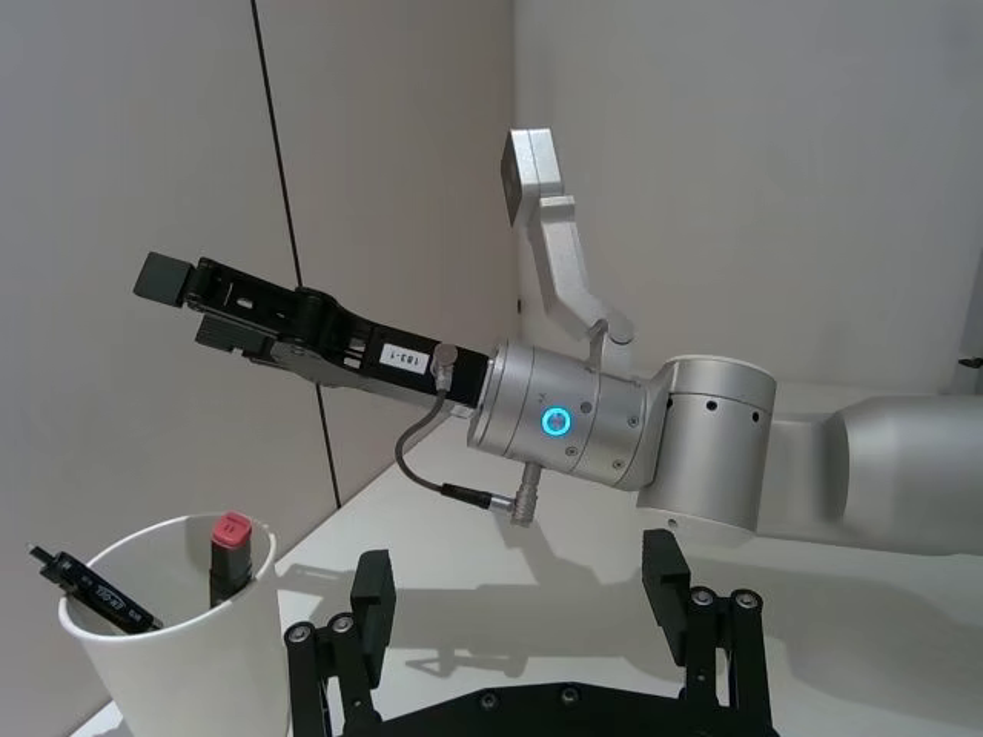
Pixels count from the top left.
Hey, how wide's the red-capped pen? 1.5 cm
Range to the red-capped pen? 23.6 cm
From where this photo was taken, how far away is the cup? 24.2 cm
